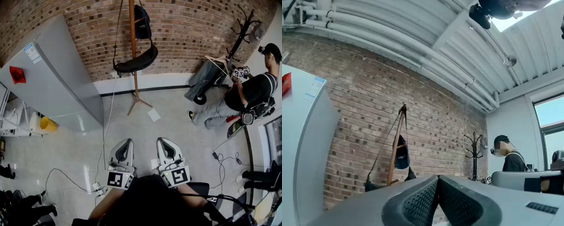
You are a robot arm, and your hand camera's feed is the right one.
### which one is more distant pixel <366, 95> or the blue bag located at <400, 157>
pixel <366, 95>

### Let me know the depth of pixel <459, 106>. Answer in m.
1.771

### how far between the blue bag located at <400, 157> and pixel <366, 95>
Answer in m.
0.793

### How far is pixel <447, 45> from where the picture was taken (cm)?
138.3

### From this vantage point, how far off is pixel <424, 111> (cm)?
137.3

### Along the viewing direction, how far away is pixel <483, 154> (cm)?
106.4

